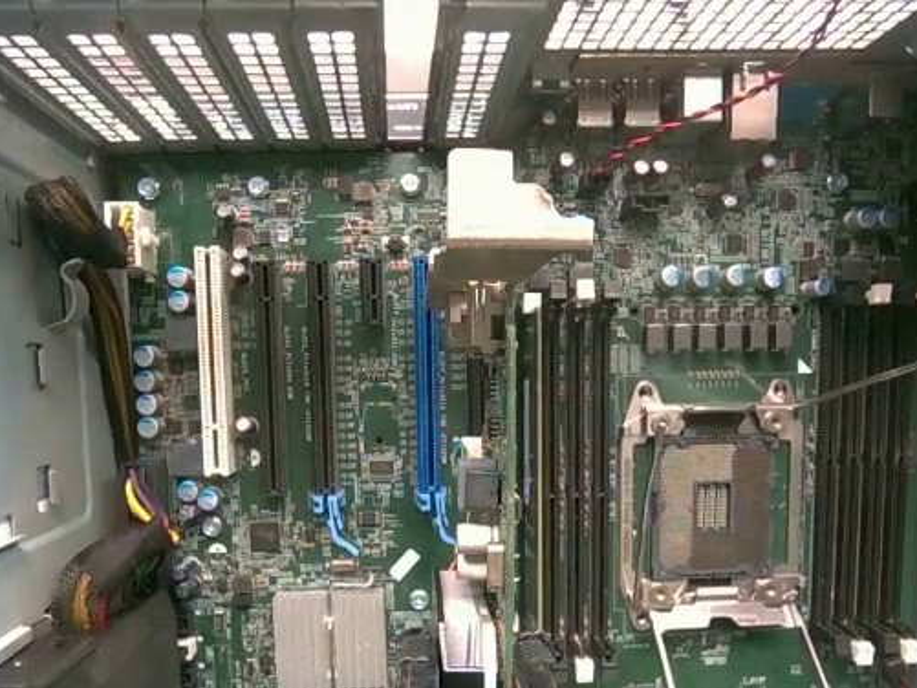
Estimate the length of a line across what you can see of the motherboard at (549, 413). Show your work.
Real size ≈ 31.1 cm
Opposite edges: (136, 387), (909, 437)
Apparent size = √((909 - 136)² + (437 - 387)²) = 775 px
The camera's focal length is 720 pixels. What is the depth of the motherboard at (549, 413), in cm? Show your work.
Depth = focal length · real size / apparent size = 720 · 31.1 / 775 = 28.9 cm
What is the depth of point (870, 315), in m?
0.288
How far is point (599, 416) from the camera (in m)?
0.287
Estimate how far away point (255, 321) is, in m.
0.279
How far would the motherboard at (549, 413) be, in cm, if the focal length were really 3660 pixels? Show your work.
Depth = focal length · real size / apparent size = 3660 · 31.1 / 775 = 146.9 cm
